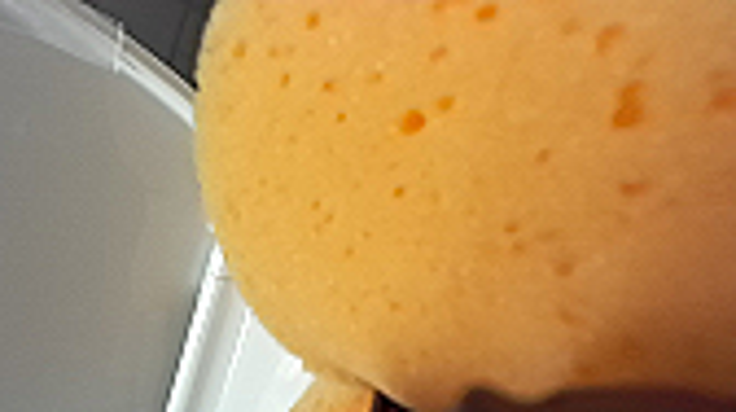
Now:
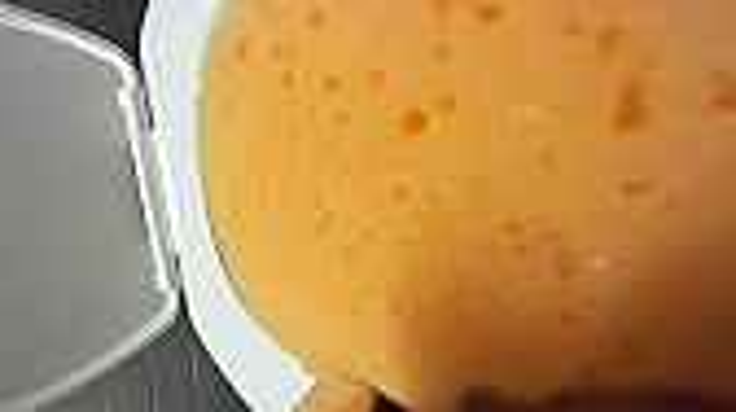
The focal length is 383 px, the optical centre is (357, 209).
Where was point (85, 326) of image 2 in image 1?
out of view
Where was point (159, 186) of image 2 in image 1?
[218, 375]
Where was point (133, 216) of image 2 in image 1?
[147, 390]
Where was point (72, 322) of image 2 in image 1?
out of view
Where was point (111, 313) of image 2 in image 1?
out of view
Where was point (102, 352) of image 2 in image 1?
out of view
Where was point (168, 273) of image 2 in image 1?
out of view
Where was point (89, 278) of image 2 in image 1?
out of view
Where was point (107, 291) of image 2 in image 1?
out of view
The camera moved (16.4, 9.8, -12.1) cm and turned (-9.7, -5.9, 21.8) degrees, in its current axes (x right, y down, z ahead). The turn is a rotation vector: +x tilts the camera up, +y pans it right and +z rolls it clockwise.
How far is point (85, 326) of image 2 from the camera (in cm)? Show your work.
Match in image 1: out of view, so can't triangulate
Estimated depth ≈ 37.7 cm
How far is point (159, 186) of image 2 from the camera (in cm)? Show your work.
Match in image 1: (218, 375)
Lens distortion: small
Without the rotation = (218, 375) rotated by (9.7, 5.9, -21.8) degrees = (321, 330)
Shift in x = 321 - 159 = 162 px
Pixels from centre = 321 - 357 = -36 px
Depth = (focal length * move right - pixels from centre * move ahead) / shift = (383 * 16.4 - (-36) * (-12.1)) / 162 = (6281.2 - 435.6) / 162 = 5845.6 / 162 = 36.1 cm
